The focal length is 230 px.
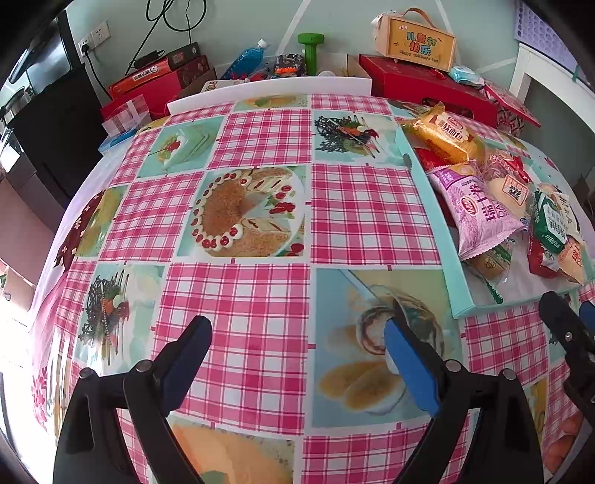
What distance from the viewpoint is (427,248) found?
17.4 centimetres

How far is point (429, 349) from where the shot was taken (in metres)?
0.077

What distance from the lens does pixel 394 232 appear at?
0.602 ft

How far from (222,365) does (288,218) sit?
13.0 centimetres

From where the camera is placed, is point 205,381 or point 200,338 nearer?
point 200,338

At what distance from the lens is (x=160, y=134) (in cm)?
28.7

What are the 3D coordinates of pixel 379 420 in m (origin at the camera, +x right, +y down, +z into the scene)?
(0.054, 0.107, 0.114)

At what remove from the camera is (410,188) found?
21.1 centimetres

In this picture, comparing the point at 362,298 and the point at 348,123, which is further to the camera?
the point at 348,123

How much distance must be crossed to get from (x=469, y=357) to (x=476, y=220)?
0.103 metres

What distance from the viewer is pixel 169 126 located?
292mm

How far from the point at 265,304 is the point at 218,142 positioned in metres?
0.229

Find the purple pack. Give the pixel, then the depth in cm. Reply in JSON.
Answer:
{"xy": [479, 208], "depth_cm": 12.5}

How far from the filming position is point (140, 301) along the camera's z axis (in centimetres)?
16.7

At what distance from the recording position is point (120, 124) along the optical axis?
358mm

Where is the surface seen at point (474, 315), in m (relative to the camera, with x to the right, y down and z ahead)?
(0.137, 0.045, 0.133)

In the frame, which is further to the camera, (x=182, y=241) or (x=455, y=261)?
(x=182, y=241)

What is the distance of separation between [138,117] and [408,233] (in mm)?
657

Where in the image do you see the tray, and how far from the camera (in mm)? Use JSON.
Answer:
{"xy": [451, 268], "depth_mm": 145}
